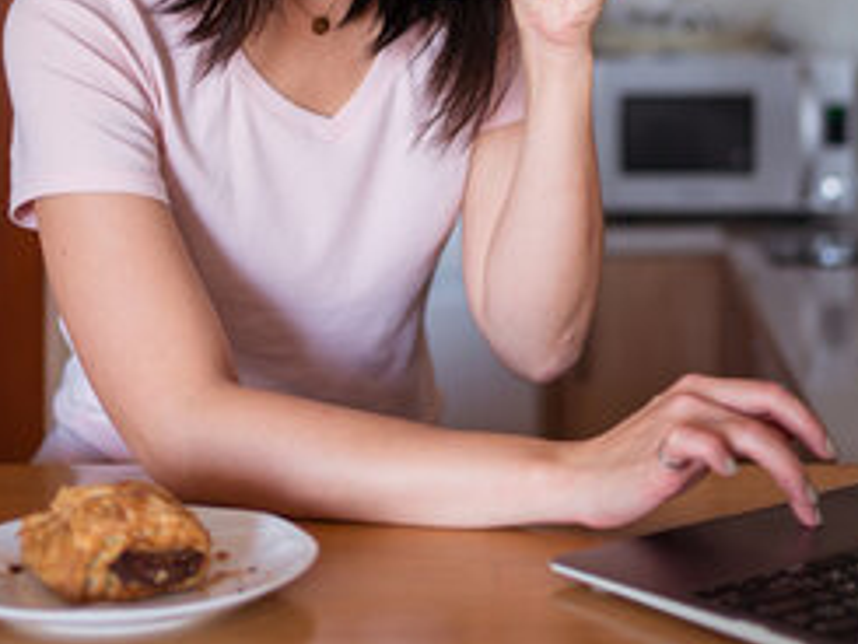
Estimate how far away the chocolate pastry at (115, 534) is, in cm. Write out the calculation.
Endpoints: (18, 552), (211, 536)
True size ~ 9.4 cm
Size in the image = sqrt((211 - 18)**2 + (552 - 536)**2) = 194 px
Focal length ~ 1720 px
Distance from the camera = focal length * true size / size in the image = 1720 * 9.4 / 194 = 83.3 cm
